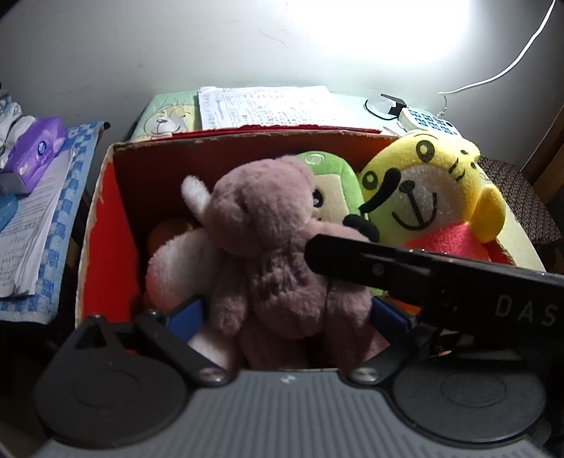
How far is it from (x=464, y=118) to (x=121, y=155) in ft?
3.261

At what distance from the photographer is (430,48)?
497 mm

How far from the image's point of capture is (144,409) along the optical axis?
43 millimetres

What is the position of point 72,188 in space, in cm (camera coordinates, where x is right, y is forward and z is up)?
(-34.3, 30.1, 7.2)

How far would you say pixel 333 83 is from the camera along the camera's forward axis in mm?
567

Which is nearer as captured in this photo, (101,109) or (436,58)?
(101,109)

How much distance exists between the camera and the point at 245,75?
508 mm

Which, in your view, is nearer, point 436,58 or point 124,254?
point 124,254

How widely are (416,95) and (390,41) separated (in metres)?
0.203

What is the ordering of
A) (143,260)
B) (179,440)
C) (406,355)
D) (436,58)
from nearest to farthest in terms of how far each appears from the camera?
(179,440) < (406,355) < (143,260) < (436,58)

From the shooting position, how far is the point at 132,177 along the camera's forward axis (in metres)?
0.176

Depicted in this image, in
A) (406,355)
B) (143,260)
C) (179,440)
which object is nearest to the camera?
(179,440)

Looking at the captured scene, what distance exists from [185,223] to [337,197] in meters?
0.123

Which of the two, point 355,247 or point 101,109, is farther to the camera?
point 101,109

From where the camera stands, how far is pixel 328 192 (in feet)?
0.597

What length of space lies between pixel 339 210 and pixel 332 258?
0.209ft

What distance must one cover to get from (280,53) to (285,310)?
0.559 meters

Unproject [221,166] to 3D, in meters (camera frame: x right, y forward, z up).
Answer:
(-0.055, 0.200, 0.054)

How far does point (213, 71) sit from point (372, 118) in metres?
0.374

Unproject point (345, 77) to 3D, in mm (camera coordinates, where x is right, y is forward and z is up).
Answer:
(135, 557, 388)

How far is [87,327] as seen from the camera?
69 mm

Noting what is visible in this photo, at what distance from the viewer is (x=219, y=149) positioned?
189 mm

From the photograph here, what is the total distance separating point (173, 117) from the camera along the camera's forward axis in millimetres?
417
